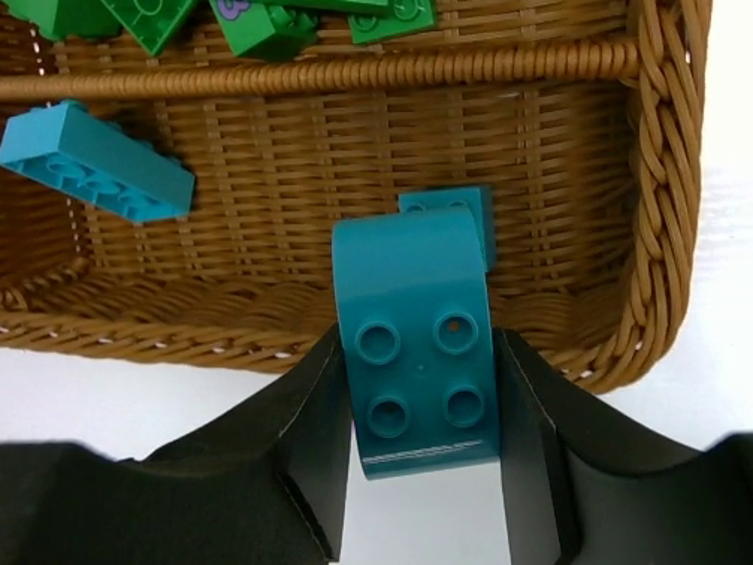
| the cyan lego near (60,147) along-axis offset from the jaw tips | 8 centimetres |
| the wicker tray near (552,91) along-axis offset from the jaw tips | 10 centimetres |
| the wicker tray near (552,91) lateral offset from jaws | Right: 5 centimetres |
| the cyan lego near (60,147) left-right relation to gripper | Left |
